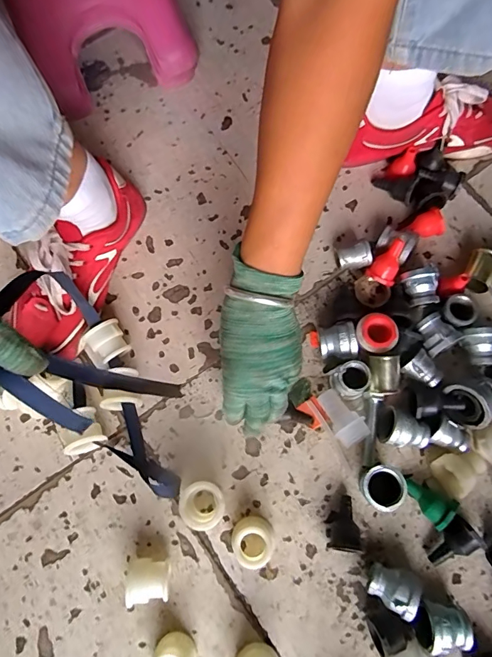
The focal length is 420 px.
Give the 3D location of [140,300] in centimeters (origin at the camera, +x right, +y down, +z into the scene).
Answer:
(-12.7, -3.3, 50.3)

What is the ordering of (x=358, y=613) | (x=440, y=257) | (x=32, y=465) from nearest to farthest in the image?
(x=358, y=613) < (x=32, y=465) < (x=440, y=257)

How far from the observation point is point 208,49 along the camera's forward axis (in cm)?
61.4

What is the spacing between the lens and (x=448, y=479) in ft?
1.377

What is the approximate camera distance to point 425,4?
1.178 feet

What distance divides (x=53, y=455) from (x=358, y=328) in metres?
0.357

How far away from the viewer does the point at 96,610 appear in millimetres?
413

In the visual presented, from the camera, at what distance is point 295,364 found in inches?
15.18

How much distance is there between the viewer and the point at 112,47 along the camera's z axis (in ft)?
2.014

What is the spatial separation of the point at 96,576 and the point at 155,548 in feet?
0.209

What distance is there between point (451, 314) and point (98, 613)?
47.1cm

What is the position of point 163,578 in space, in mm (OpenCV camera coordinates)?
(-77, 232, 390)

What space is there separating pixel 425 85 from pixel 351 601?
0.538 m

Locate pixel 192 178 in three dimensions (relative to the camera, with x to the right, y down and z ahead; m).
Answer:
(-0.069, -0.197, 0.549)

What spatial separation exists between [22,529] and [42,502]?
0.032 meters

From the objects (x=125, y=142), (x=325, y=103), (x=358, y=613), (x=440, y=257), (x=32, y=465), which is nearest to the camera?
(x=325, y=103)

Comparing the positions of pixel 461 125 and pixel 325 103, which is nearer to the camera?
pixel 325 103

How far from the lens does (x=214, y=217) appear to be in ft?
1.749

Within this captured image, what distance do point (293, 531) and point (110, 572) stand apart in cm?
18.8

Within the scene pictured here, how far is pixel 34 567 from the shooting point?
0.424 m

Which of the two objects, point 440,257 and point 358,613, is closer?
point 358,613

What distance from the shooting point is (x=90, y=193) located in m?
0.407
